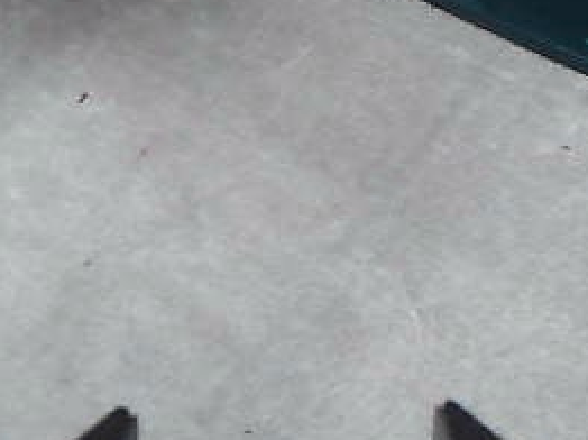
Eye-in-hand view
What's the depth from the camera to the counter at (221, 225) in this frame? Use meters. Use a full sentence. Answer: The picture puts the counter at (221, 225) at a depth of 0.373 metres.
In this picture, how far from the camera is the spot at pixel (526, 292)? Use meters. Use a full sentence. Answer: Seen from the camera, the spot at pixel (526, 292) lies at a depth of 0.328 metres.
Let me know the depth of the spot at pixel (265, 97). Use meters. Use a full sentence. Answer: The distance between the camera and the spot at pixel (265, 97) comes out to 0.392 metres.
